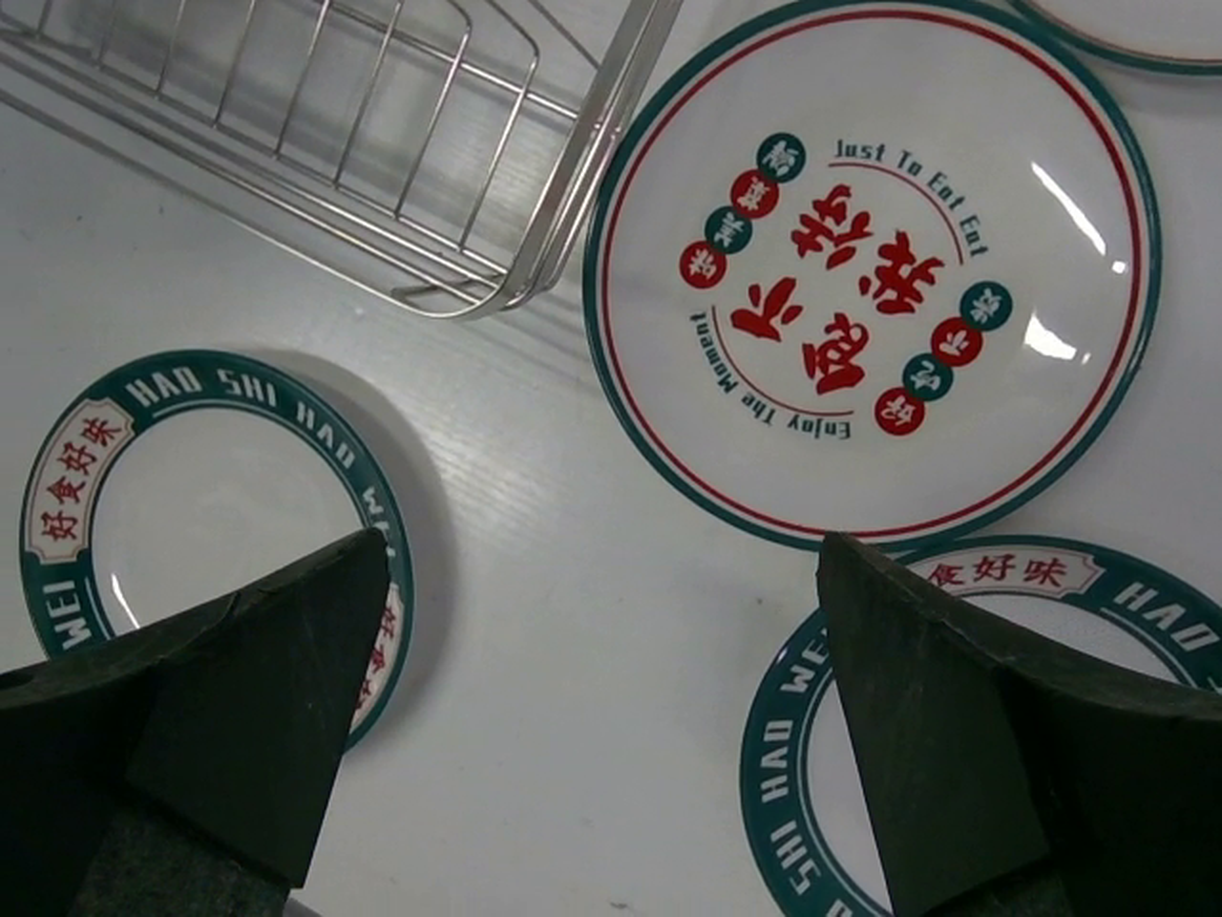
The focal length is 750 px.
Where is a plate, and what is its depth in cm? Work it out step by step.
Position in the image: (871, 297)
Opposite edges: (585, 275), (1158, 275)
Size in the image = 1158 - 585 = 573 px
Physical size ≈ 20.1 cm
Depth = focal length × physical size / size in the image = 750 × 20.1 / 573 = 26.3 cm
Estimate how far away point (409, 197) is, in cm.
31.9
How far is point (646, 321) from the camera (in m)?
0.297
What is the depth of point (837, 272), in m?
0.287
